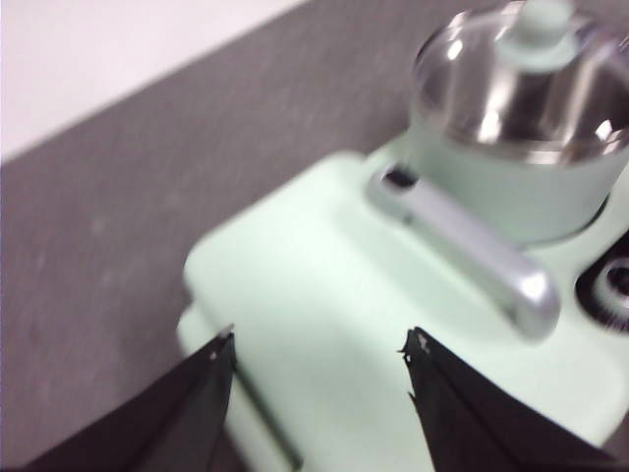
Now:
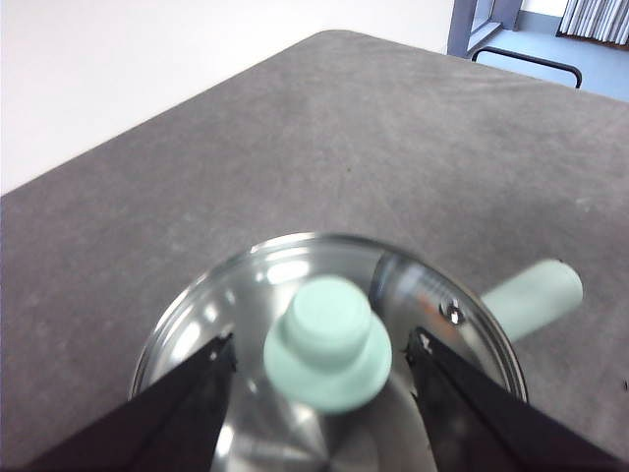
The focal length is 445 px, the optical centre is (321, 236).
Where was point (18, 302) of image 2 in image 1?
[273, 99]
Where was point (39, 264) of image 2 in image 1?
[283, 77]
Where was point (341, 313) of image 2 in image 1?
[549, 17]
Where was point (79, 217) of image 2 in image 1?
[305, 49]
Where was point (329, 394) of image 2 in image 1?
[532, 69]
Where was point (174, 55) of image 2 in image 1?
out of view
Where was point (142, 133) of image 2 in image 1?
out of view
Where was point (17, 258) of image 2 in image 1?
[267, 73]
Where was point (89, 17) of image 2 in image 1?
out of view
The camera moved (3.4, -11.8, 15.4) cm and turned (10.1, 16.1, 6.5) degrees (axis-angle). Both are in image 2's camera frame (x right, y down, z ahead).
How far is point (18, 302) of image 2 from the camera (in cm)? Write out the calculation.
In image 1: (273, 99)
Lens distortion: small
Without the rotation = (273, 99) rotated by (-10.1, -16.1, -6.5) degrees = (132, 188)
Parallax in x = 132 - 18 = 114 px
Pixels from centre = 132 - 321 = -189 px
Depth = (focal length × move right - pixels from centre × move ahead) / parallax = (445 × 3.4 - (-189) × 15.4) / 114 = (1513 - (-2910.6)) / 114 = 4423.6 / 114 = 38.8 cm
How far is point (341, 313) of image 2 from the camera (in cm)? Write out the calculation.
In image 1: (549, 17)
Lens distortion: small
Without the rotation = (549, 17) rotated by (-10.1, -16.1, -6.5) degrees = (381, 108)
Parallax in y = 108 - 313 = -205 px
Pixels from centre = 108 - 236 = -128 px
Depth = (focal length × move down - pixels from centre × move ahead) / parallax = (445 × (-11.8) - (-128) × 15.4) / (-205) = (-5251 - (-1971.2)) / (-205) = -3279.8 / (-205) = 16.0 cm
